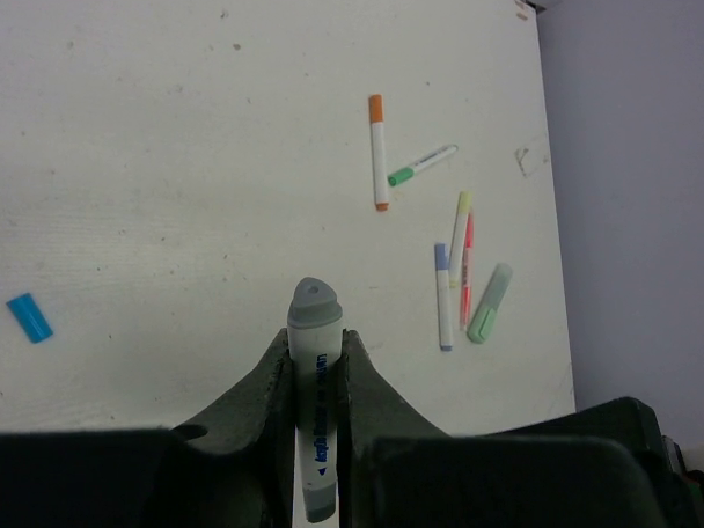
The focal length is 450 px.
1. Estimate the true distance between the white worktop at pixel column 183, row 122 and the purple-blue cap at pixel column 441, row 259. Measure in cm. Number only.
31.0
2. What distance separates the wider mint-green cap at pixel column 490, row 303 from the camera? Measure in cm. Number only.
56.4
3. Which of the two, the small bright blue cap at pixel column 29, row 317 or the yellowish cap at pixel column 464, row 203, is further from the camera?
yellowish cap
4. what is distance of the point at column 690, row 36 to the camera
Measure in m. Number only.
0.619
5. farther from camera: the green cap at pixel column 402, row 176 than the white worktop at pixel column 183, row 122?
Yes.
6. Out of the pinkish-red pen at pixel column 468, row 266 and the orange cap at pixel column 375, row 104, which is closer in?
orange cap
